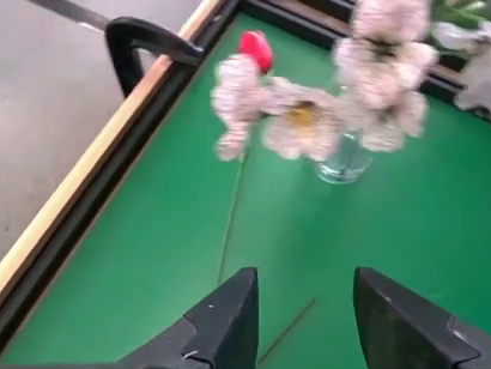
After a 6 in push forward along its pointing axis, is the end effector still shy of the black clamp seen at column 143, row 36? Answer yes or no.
yes
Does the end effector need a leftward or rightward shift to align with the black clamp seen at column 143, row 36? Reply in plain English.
To line up with the black clamp seen at column 143, row 36, the gripper must shift left.
